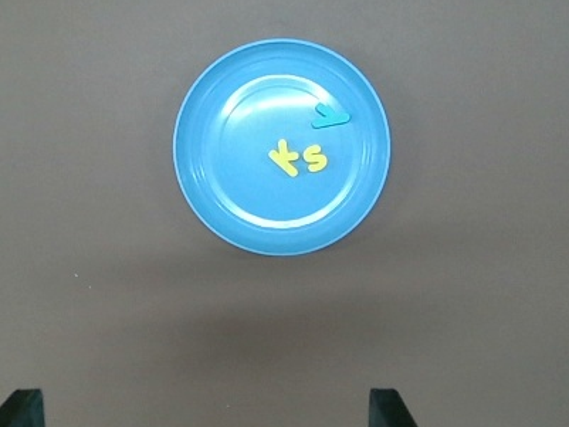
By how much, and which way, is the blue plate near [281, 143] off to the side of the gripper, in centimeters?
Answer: 4.6 cm to the right
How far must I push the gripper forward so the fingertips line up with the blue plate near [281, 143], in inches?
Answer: 14.3 in
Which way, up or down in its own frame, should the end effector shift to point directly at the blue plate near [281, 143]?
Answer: up
